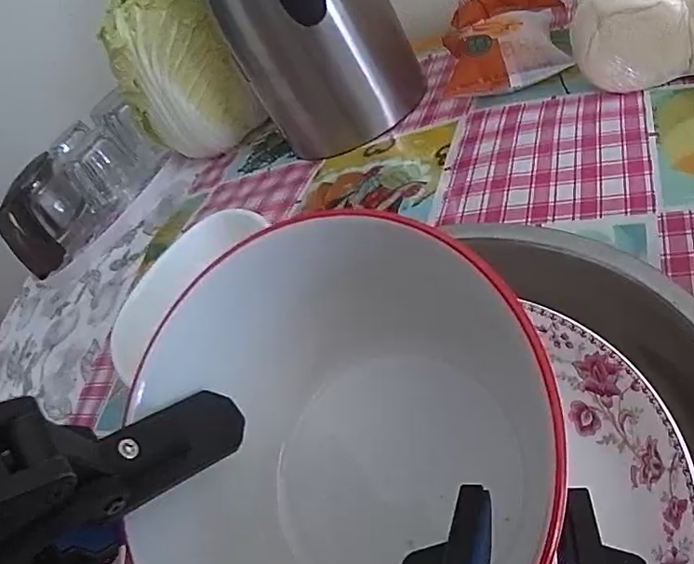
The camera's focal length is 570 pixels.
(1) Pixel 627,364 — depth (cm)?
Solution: Approximately 15.2 centimeters.
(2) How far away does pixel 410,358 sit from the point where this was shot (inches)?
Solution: Maybe 6.2 inches.
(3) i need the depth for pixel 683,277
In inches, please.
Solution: It's 8.7 inches away.
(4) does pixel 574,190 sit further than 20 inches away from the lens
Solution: No.
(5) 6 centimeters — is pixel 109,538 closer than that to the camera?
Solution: No.
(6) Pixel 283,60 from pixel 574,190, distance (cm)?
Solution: Just about 23.7 centimeters.
